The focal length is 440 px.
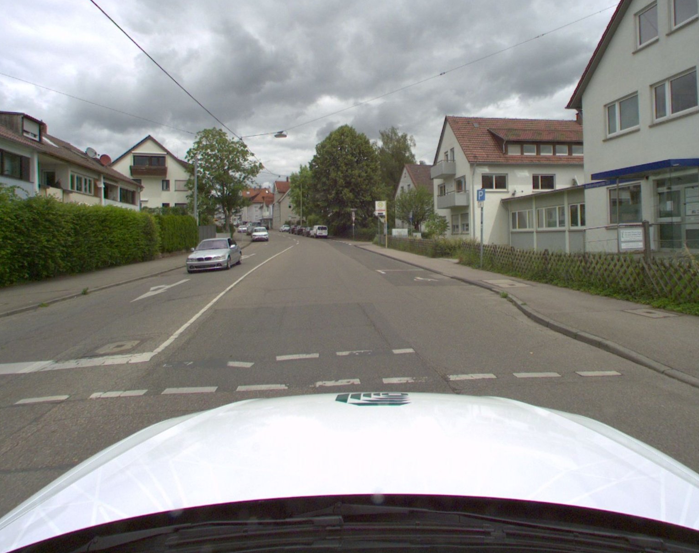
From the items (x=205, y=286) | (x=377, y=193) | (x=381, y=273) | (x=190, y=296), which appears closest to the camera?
(x=190, y=296)

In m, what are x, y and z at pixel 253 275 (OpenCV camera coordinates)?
(-3.31, -0.07, 15.62)

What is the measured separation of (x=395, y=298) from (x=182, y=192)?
48.6 metres

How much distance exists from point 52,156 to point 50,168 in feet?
10.4

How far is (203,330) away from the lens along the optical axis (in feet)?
23.9

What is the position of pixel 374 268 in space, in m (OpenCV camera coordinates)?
(0.96, -0.31, 16.97)

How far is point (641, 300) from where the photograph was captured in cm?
833

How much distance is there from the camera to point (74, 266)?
17.9 m

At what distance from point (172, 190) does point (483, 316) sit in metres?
51.2

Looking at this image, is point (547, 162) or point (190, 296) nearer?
point (190, 296)

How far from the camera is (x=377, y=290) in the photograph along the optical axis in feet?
36.5

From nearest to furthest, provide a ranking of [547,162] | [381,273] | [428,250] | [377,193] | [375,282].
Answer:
[375,282] < [381,273] < [428,250] < [547,162] < [377,193]

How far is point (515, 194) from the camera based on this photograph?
32830 millimetres

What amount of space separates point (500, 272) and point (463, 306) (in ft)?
20.6

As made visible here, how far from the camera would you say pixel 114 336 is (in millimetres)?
7256

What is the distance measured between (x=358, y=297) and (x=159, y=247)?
19280 millimetres

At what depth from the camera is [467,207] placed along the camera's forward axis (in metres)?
33.4

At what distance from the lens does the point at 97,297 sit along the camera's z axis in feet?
42.1

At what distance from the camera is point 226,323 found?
7.70m

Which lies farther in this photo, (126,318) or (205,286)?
(205,286)

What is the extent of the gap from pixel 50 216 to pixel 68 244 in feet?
4.75

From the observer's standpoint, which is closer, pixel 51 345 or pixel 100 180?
pixel 51 345

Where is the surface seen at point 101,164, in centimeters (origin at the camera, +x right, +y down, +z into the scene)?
(-2092, -940, 3759)
